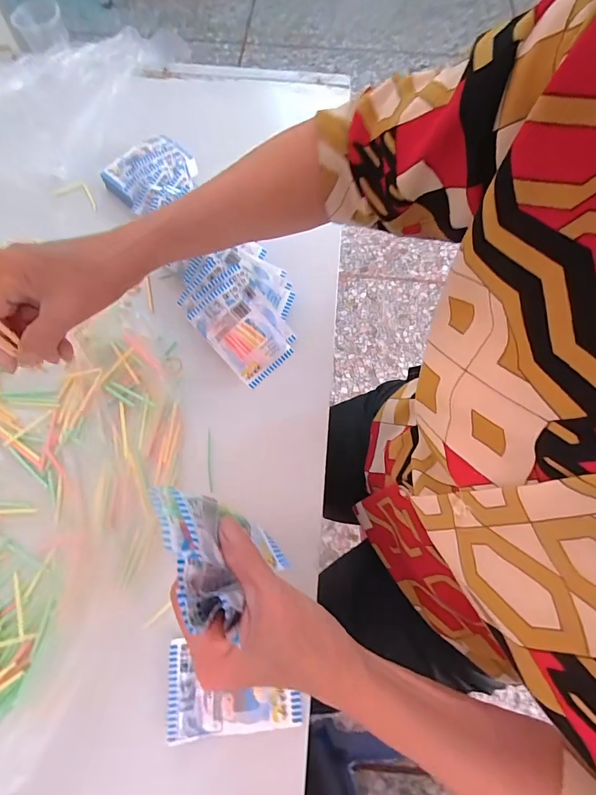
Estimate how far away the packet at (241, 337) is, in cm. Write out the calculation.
Edges: (214, 297), (277, 368)
Actual size ≈ 10.2 cm
Size in the image = sqrt((277 - 214)^2 + (368 - 297)^2) = 95 px
Focal length ≈ 400 px
Depth = focal length * actual size / size in the image = 400 * 10.2 / 95 = 42.9 cm
